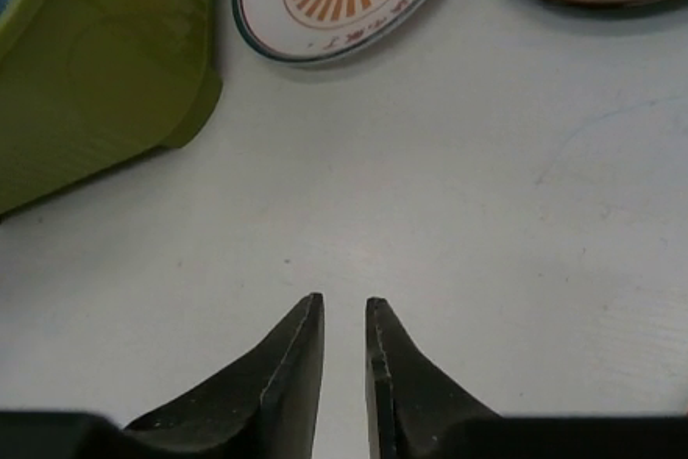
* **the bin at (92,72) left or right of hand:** left
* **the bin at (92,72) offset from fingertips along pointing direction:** 0.248 m
